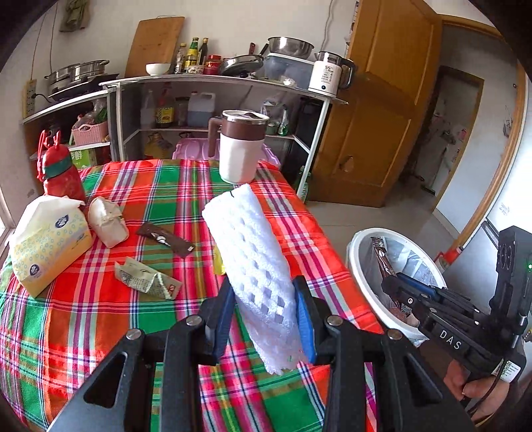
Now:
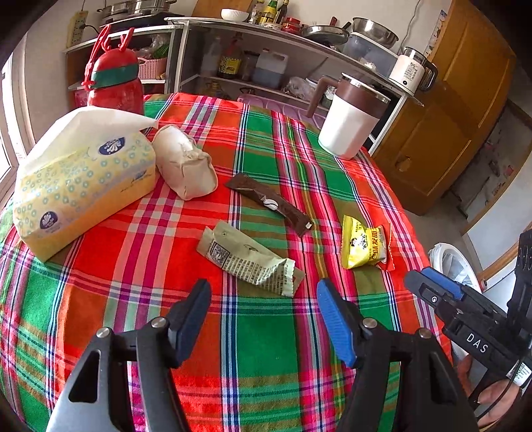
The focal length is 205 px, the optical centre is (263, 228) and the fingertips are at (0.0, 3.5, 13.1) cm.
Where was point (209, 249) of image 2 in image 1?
[120, 275]
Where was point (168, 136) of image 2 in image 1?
[95, 206]
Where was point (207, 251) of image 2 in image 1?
[119, 277]
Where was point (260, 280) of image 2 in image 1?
[147, 289]
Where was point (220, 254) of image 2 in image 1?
[125, 277]
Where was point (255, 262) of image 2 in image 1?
[145, 279]
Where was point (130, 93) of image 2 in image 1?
[70, 178]
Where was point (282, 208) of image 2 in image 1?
[169, 240]
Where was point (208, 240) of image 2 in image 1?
[118, 270]
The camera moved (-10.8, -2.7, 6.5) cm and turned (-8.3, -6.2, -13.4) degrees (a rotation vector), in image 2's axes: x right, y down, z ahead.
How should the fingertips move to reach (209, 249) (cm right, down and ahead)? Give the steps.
Match in image 1: (120, 275)
Lens distortion: too large to triangulate
Depth ≈ 14.2 cm
Right of the camera = (x − centre x) × depth / focal length = (209 − 263) × 14.2 / 205 = -3.7 cm
Down from the camera = (y − centre y) × depth / focal length = (249 − 228) × 14.2 / 205 = 1.5 cm
Offset = (right, down, depth) − fingertips = (-3.7, 1.5, 14.2) − (0.0, 3.5, 13.1) = (-3.7, -2.0, 1.1) cm
Between the fingers? no
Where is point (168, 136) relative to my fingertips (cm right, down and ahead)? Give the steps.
Match in image 1: (95, 206)
Lens distortion: too large to triangulate
Depth ≈ 17.0 cm
Right of the camera ≈ -9.2 cm
Down from the camera ≈ -9.0 cm
Offset = (right, down, depth) − fingertips = (-9.2, -9.0, 17.0) − (0.0, 3.5, 13.1) = (-9.2, -12.5, 3.9) cm
Between the fingers? no
